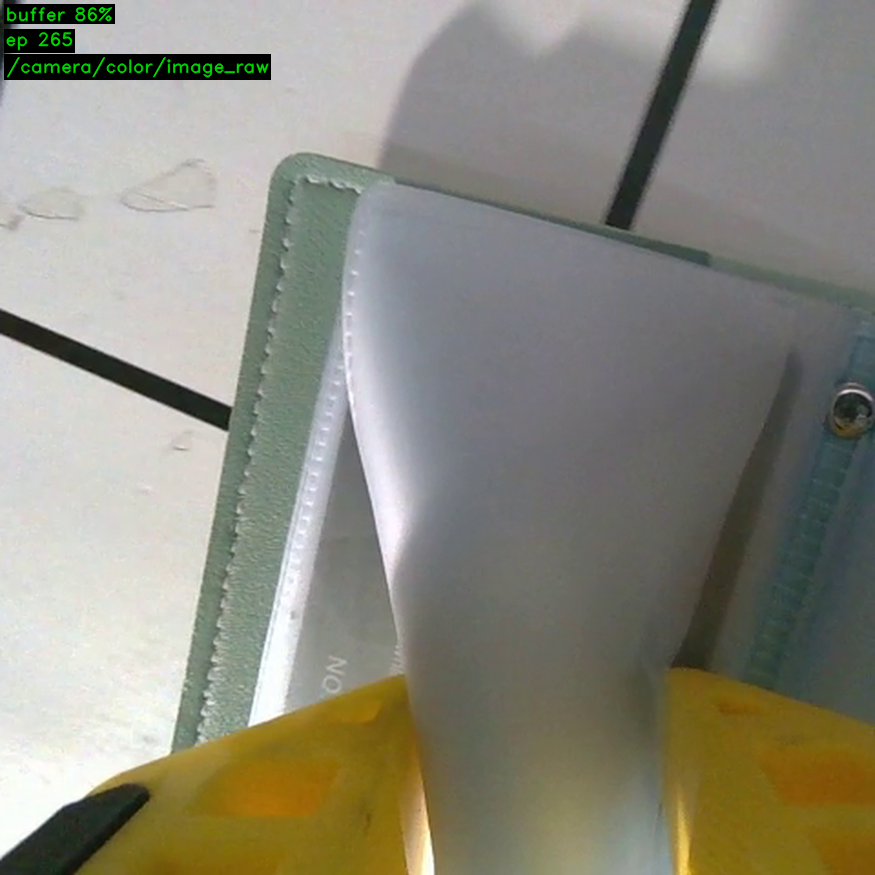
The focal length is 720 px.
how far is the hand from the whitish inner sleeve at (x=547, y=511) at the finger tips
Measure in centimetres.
2.7cm.
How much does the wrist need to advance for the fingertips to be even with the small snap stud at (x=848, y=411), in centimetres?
1.4cm.
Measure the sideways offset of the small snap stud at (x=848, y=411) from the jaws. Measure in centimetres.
Right by 3.8cm.
